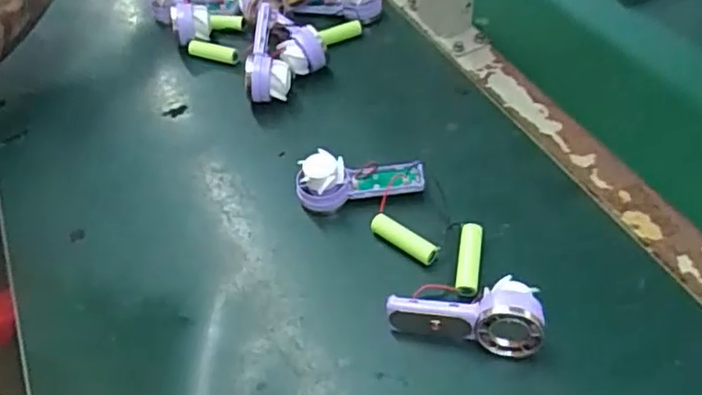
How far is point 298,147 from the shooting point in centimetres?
54.3

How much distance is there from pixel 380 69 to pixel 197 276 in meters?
0.263

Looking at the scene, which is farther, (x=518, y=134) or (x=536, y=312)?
(x=518, y=134)

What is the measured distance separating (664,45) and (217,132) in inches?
18.98

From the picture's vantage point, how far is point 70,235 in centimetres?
49.2

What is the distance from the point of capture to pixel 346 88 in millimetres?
588

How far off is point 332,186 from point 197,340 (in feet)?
0.477

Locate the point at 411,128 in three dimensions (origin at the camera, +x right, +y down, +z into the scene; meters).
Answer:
(0.051, -0.058, 0.537)

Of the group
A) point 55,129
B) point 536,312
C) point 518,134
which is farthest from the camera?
point 55,129

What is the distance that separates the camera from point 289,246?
1.545 feet

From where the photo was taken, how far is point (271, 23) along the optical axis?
2.097 ft

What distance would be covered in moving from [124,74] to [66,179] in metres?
0.160

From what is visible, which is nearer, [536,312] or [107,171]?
[536,312]

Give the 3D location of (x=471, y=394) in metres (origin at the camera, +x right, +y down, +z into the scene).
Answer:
(0.072, 0.117, 0.379)

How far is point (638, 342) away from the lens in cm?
39.2

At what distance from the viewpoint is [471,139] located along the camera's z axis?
0.528 metres

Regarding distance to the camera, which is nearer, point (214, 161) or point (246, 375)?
point (246, 375)

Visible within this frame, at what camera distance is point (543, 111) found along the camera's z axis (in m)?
0.533

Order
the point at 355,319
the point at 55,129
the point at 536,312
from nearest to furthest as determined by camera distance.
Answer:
the point at 536,312 → the point at 355,319 → the point at 55,129

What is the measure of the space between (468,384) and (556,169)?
0.198 m

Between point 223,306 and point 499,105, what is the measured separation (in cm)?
28.5

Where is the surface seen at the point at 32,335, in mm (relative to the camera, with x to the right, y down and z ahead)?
(-214, 93, 427)

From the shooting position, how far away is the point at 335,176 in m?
0.469
